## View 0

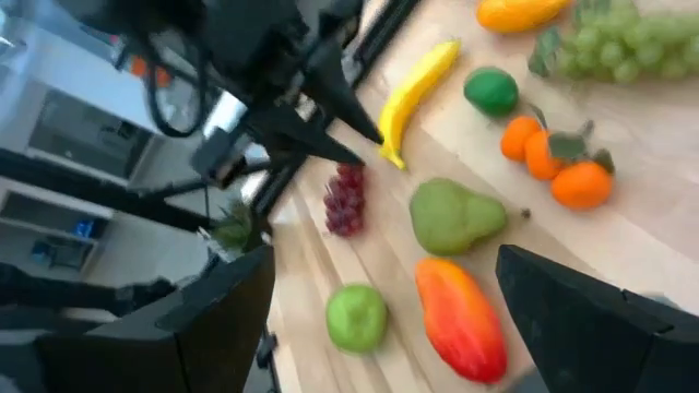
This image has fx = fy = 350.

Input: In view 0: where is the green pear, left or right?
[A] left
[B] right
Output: [B] right
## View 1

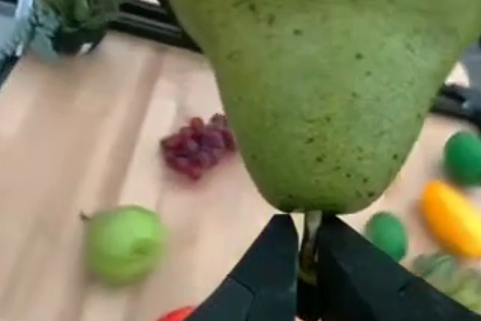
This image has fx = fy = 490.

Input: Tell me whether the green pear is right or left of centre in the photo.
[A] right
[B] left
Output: [B] left
